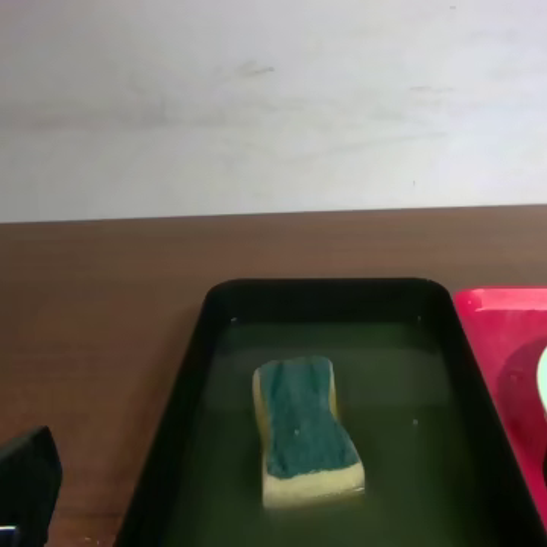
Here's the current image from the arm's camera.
Could you estimate how far the sponge at pixel (x=312, y=462) is from the fingertips of the gripper?
Answer:
about 17.5 centimetres
Would the gripper still be short of the red tray at pixel (x=514, y=318) after advancing 70 centimetres in the direction it points?
Answer:
nope
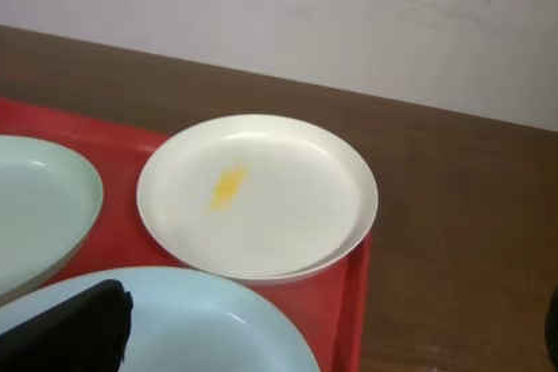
Could you estimate how far the white plate at pixel (x=256, y=197) is from the fingertips of the gripper?
Answer:
about 27.6 centimetres
Would the gripper still be short of the tray at pixel (x=320, y=301) after advancing 35 centimetres in the direction it points?
Answer:
nope
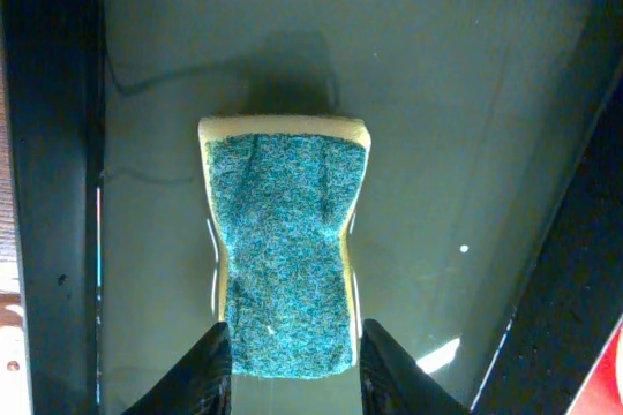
Could you estimate how far the sponge at pixel (x=283, y=160) is from the fingertips of the gripper?
Answer:
about 5.1 centimetres
